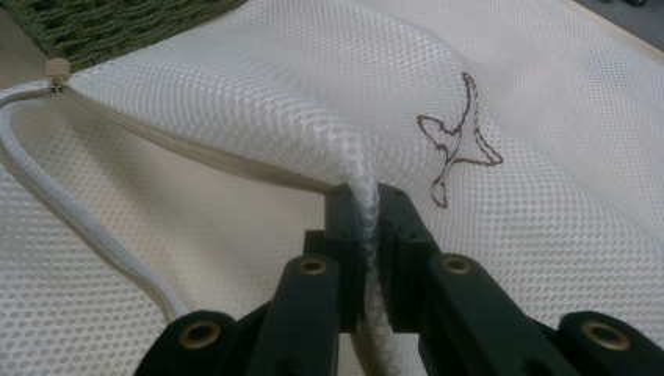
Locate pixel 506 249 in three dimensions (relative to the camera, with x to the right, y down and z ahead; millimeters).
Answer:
(94, 33, 181)

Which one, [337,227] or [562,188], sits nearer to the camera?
[337,227]

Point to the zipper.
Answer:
(94, 235)

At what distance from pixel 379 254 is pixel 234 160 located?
0.08 m

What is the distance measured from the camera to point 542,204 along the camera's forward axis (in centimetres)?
18.8

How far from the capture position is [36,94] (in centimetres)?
16.5

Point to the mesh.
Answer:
(364, 204)

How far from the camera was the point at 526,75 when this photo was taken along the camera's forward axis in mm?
291

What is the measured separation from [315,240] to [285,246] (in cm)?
10.6

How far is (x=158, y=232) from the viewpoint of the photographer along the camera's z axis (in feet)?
0.61

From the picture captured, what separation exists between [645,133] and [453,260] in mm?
304

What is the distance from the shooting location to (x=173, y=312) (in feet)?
0.49

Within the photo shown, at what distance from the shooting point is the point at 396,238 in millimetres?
77

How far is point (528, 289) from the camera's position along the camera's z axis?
6.83 inches

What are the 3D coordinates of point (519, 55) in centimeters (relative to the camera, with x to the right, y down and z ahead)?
(16.6, -11.7, 30.0)

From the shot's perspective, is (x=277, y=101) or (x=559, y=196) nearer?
(x=277, y=101)

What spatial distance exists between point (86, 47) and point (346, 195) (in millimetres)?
220

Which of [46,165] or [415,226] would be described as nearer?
[415,226]

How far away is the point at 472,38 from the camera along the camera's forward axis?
0.985ft
